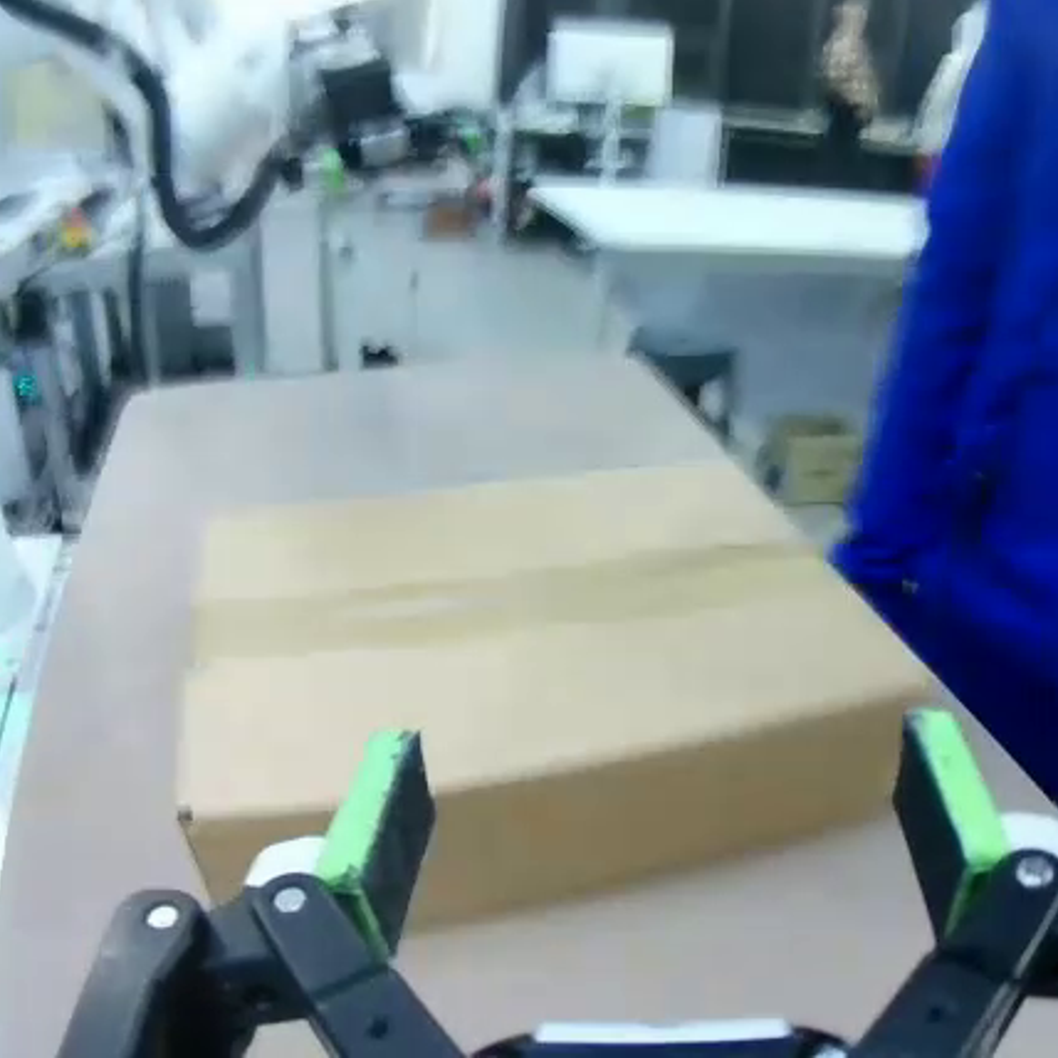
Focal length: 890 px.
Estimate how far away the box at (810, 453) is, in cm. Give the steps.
Actual span ~ 26.5 cm
Opposite edges: (810, 416), (810, 503)
Span in pixels = 503 - 416 = 87 px
Distance from the camera = focal length * actual span / span in pixels = 890 * 26.5 / 87 = 271.1 cm
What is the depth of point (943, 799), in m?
0.112
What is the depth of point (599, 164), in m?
4.972
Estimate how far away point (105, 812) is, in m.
0.408
